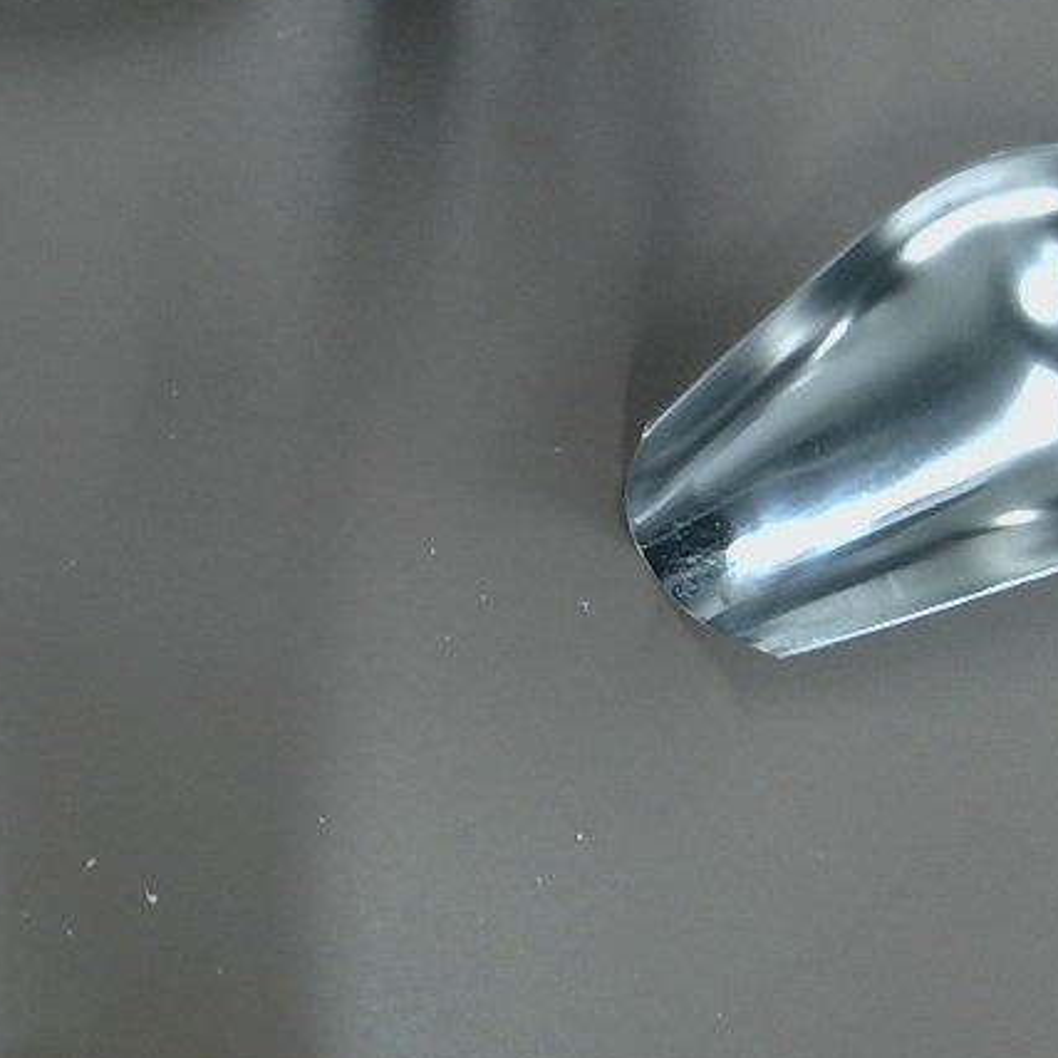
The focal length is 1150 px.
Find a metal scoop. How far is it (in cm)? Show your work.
Location: (920, 439)
Edge pixels: (855, 244), (973, 598)
Apparent size = √((973 − 855)² + (598 − 244)²) = 373 px
Real size ≈ 9.3 cm
Depth = focal length × real size ÷ apparent size = 1150 × 9.3 ÷ 373 = 28.7 cm
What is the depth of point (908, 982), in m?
0.308
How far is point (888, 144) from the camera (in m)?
0.305
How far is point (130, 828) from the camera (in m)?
0.315
